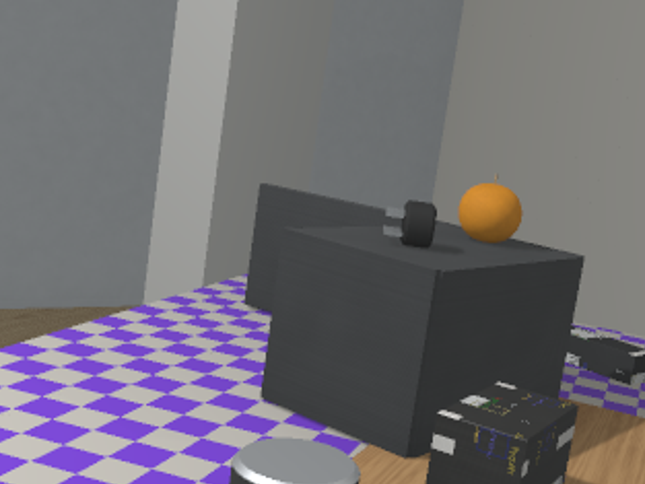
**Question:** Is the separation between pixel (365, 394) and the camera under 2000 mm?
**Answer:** Yep

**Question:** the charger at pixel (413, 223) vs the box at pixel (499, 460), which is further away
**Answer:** The charger

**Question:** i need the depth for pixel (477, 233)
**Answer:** Approximately 900 mm

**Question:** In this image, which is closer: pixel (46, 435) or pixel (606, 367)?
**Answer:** Pixel (46, 435)

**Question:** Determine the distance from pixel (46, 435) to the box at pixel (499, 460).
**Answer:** Approximately 336 mm

